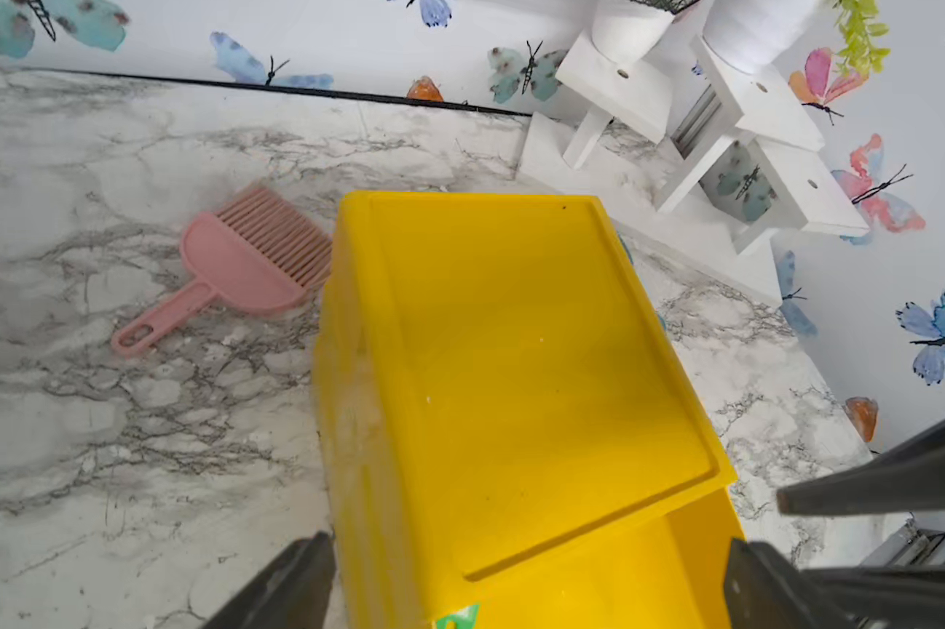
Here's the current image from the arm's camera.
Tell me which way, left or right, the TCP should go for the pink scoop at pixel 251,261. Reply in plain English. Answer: The side of the gripper that the pink scoop at pixel 251,261 is on is the left.
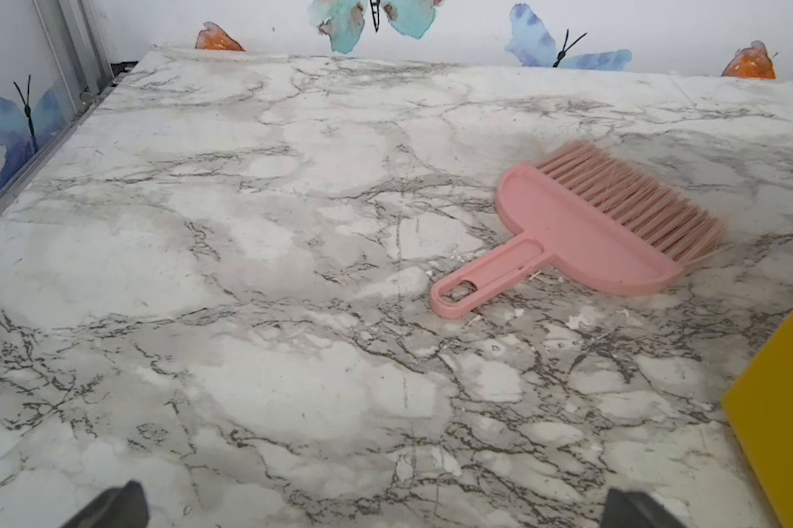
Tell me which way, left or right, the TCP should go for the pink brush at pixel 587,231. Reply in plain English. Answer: The side of the gripper that the pink brush at pixel 587,231 is on is the right.
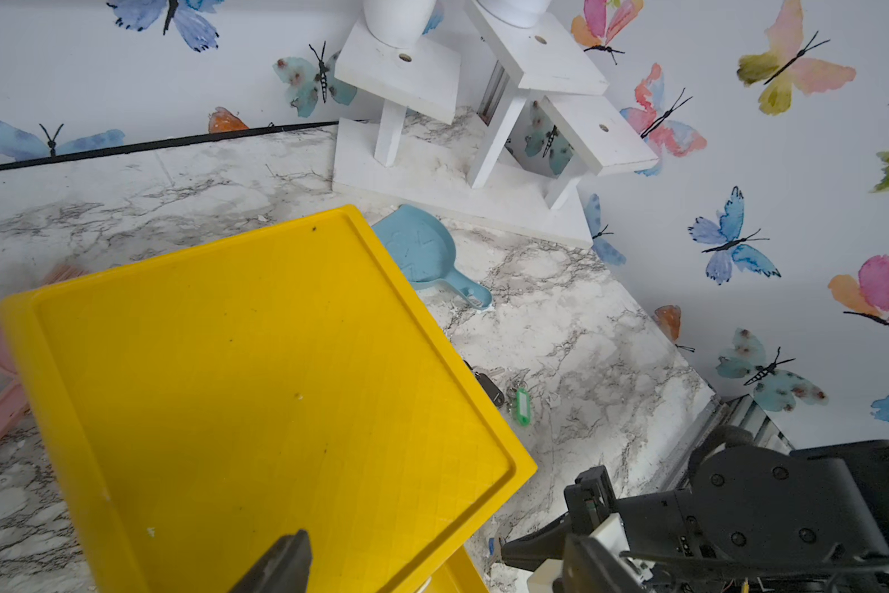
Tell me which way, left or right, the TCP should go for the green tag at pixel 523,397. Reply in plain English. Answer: The side of the gripper that the green tag at pixel 523,397 is on is the right.
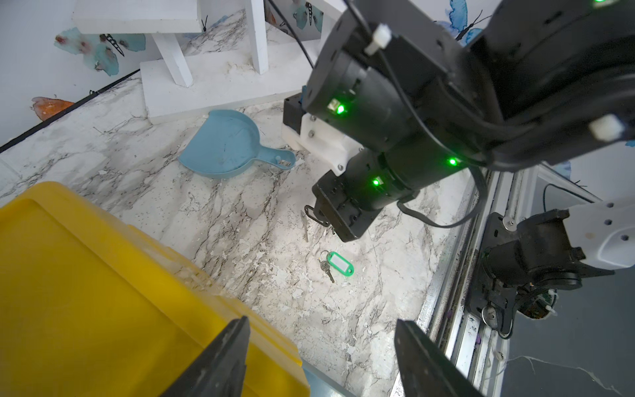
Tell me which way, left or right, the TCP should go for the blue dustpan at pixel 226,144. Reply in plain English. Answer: The side of the gripper that the blue dustpan at pixel 226,144 is on is the left.
